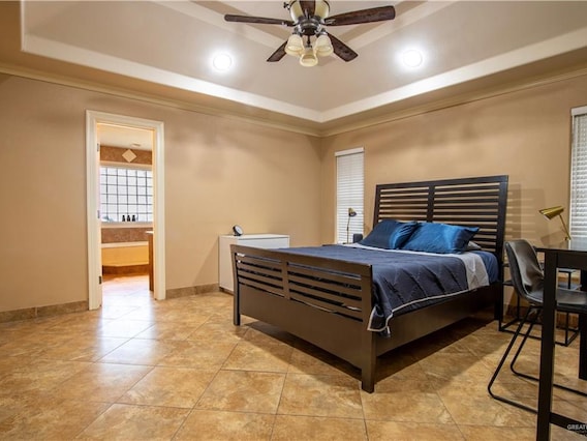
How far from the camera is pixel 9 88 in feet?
10.6

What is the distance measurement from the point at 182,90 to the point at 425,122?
318cm

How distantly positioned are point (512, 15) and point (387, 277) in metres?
2.73

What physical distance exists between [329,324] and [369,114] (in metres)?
3.50

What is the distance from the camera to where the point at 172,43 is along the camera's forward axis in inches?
135

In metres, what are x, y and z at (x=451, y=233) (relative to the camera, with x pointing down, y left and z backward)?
(0.14, -1.68, -3.40)

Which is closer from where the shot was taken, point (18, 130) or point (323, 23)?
point (323, 23)

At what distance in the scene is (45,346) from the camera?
106 inches

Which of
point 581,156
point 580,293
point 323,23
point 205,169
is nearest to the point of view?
point 580,293

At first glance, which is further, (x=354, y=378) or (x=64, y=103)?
(x=64, y=103)

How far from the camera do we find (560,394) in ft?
6.45

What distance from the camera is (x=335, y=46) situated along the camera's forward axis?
2.82 metres

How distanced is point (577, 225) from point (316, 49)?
3.05 meters

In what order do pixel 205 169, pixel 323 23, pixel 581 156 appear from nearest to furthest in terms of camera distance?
pixel 323 23
pixel 581 156
pixel 205 169

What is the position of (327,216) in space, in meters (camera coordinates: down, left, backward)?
(-0.07, -0.61, -5.80)

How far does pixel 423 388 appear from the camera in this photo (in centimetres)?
206

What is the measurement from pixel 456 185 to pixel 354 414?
10.4ft

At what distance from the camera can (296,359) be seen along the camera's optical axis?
246cm

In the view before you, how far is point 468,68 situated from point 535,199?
5.20 feet

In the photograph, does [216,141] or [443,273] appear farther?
[216,141]

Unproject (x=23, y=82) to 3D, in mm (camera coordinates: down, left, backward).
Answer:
(-1415, 2771, -3302)

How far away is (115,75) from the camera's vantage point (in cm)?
343

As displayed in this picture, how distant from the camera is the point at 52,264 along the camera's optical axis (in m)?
3.48
